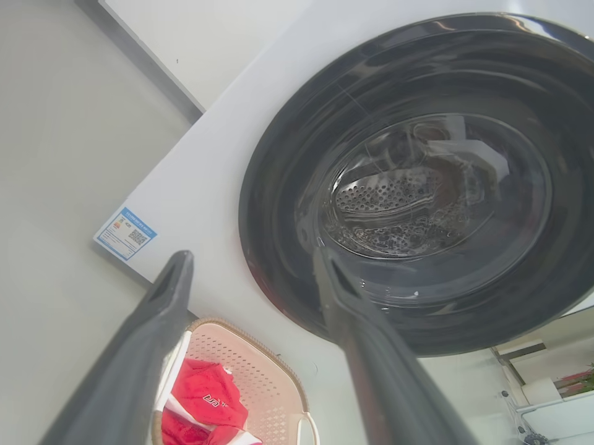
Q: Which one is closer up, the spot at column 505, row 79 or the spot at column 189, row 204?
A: spot at column 505, row 79
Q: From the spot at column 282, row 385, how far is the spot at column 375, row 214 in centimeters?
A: 37.8
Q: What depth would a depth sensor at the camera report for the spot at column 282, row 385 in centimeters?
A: 57.1
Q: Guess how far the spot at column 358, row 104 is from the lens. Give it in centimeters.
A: 33.7
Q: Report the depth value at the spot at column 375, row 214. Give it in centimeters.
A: 45.3
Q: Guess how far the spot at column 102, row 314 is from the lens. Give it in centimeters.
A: 48.0
